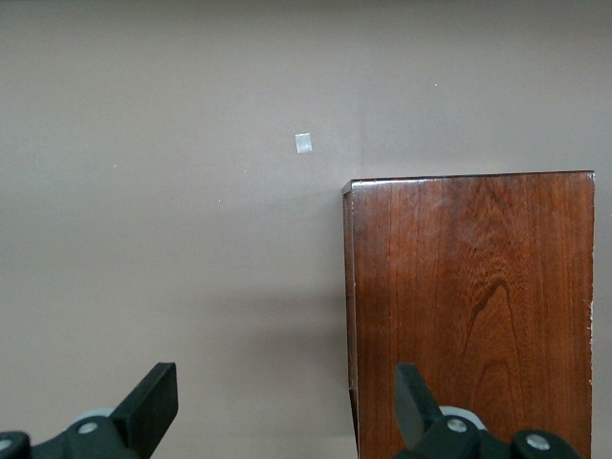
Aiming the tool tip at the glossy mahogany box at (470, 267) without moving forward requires 0.183 m right and 0.006 m up.
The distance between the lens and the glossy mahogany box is 0.395 m.
